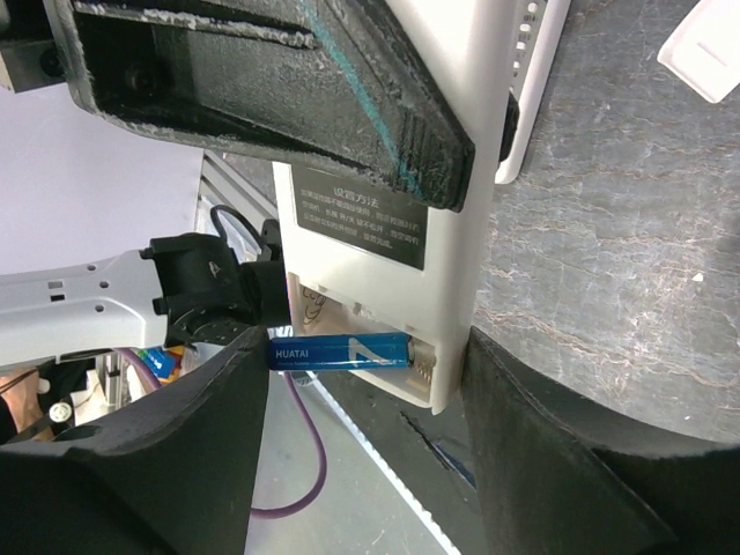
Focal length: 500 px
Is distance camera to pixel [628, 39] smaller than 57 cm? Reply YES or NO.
YES
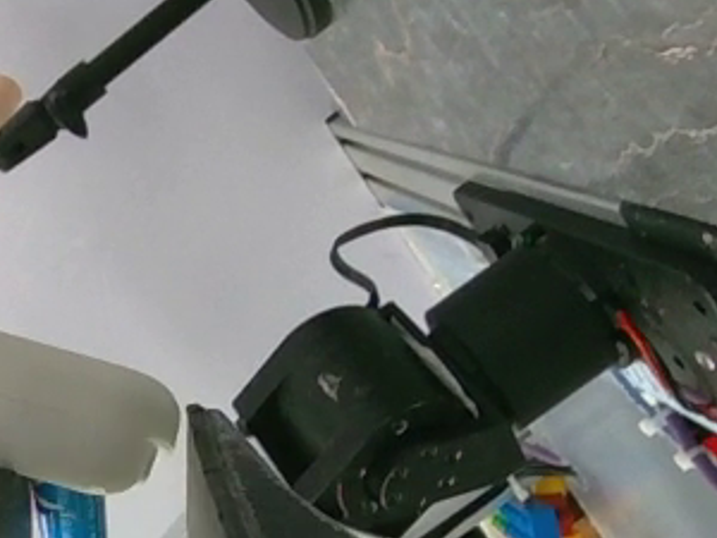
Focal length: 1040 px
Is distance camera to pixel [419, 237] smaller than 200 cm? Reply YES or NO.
YES
